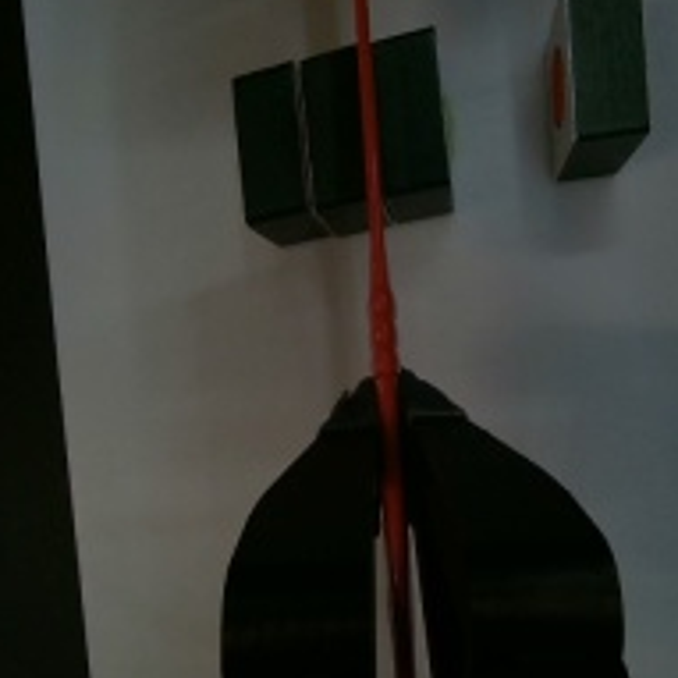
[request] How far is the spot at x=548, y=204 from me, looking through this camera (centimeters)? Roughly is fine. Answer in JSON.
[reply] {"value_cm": 20}
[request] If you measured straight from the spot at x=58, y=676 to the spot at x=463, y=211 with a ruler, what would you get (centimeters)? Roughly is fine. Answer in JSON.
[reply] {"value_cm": 22}
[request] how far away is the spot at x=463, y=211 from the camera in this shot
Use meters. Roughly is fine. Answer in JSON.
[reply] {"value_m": 0.20}
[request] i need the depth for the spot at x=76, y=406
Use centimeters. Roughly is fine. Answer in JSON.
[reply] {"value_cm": 23}
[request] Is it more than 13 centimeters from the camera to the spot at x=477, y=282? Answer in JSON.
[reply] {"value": true}
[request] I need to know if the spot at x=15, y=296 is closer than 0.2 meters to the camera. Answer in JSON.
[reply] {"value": false}
